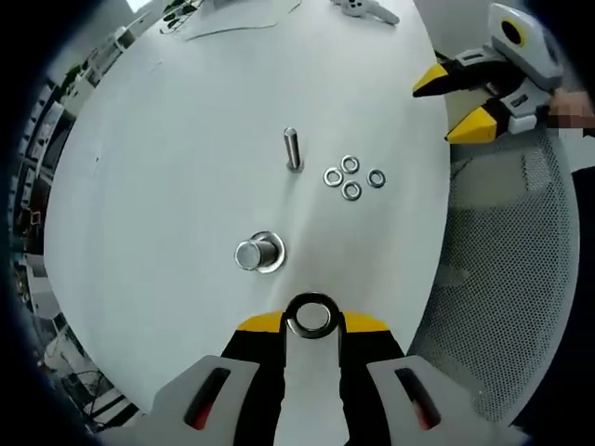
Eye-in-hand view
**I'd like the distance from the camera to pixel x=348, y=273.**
0.181 m

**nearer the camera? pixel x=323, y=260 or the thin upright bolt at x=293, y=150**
the thin upright bolt at x=293, y=150

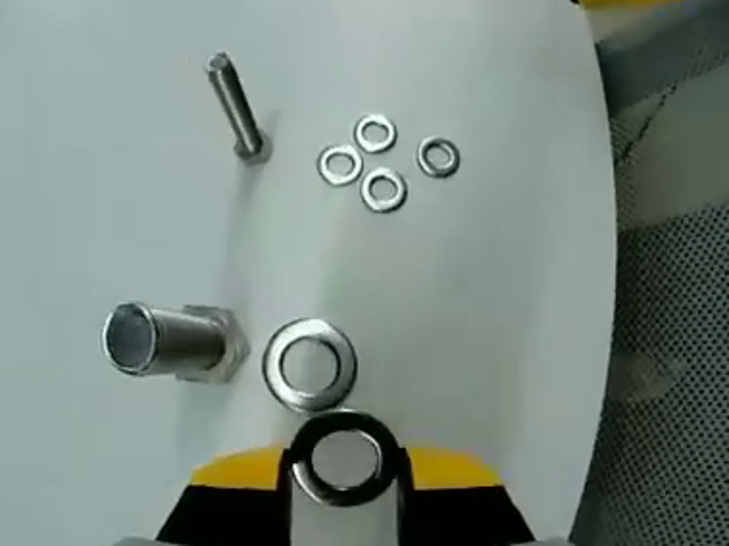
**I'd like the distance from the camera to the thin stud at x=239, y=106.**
0.134 m

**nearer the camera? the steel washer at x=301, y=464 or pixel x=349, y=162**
the steel washer at x=301, y=464

